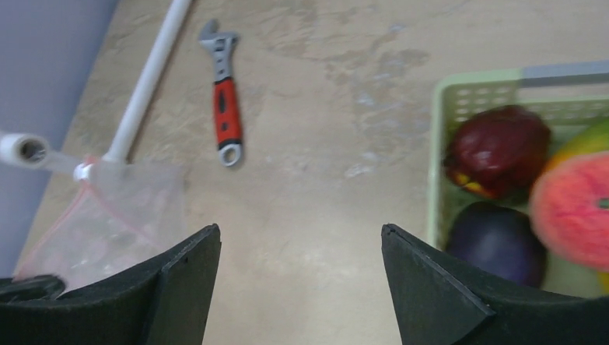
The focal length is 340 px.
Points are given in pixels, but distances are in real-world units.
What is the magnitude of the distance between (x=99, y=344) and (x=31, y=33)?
704mm

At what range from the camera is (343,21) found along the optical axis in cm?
45.4

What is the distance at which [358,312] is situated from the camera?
0.335 meters

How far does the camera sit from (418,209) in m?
0.345

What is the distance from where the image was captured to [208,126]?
0.484 meters

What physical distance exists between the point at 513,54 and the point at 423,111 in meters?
0.109

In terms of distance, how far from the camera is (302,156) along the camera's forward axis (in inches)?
16.25

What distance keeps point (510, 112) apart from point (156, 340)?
11.83 inches

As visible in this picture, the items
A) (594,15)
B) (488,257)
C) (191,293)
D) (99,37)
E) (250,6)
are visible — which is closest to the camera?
(191,293)

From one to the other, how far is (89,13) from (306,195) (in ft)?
1.905

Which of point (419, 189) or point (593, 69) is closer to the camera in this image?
point (593, 69)

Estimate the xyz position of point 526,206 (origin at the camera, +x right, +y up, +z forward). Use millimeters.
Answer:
(199, -31, 299)

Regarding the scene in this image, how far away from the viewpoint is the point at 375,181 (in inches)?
14.59

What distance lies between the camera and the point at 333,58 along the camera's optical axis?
0.441m

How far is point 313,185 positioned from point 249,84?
0.607 feet

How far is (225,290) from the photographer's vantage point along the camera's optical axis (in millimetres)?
396

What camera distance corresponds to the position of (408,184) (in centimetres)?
35.6

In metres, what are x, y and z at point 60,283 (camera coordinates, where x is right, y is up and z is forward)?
(-0.192, -0.087, 0.261)

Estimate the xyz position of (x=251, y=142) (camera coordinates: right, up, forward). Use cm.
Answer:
(-7.0, 3.9, 44.7)

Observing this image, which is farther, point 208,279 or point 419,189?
point 419,189

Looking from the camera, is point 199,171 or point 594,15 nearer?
point 594,15

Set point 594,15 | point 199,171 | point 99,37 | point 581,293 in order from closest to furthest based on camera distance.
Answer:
point 581,293 < point 594,15 < point 199,171 < point 99,37

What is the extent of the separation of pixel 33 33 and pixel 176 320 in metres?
0.687
